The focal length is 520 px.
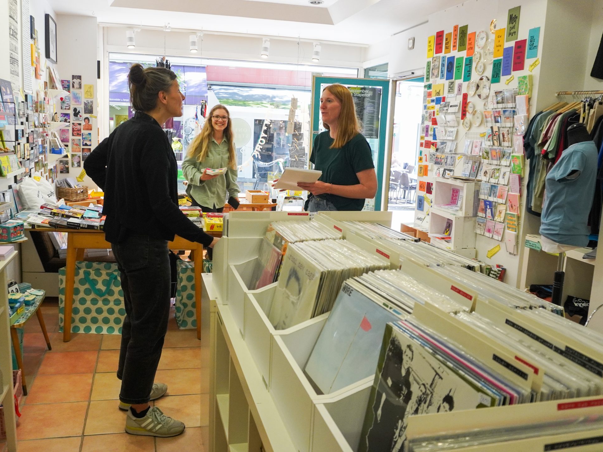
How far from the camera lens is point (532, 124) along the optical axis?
14.2 ft

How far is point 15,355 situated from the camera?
278 cm

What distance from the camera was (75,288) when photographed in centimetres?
369

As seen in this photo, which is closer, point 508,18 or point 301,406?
point 301,406

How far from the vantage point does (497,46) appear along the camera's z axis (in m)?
4.89

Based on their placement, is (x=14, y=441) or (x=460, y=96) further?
(x=460, y=96)

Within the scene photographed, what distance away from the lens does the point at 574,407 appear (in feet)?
2.48

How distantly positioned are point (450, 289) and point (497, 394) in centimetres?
43

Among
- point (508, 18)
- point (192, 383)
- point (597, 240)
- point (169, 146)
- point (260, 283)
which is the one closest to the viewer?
point (260, 283)

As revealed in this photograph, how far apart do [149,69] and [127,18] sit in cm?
479

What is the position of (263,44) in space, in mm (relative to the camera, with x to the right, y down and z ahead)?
(-521, -2460, 6989)

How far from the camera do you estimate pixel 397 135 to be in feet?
25.7

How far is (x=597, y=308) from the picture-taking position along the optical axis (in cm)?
271

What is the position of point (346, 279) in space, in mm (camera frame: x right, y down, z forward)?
(120, 146, 1413)

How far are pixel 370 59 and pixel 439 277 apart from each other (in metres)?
7.18

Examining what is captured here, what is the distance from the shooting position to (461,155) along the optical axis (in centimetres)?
549

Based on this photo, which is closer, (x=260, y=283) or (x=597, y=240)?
(x=260, y=283)

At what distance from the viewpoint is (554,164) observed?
4.08 m

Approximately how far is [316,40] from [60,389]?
6163 mm

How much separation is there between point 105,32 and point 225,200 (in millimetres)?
3965

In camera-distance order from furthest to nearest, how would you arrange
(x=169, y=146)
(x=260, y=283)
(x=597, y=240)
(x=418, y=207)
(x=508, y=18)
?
1. (x=418, y=207)
2. (x=508, y=18)
3. (x=597, y=240)
4. (x=169, y=146)
5. (x=260, y=283)

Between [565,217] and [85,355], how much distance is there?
11.2 ft

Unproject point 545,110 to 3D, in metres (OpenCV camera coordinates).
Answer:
(1.98, -0.94, 4.35)
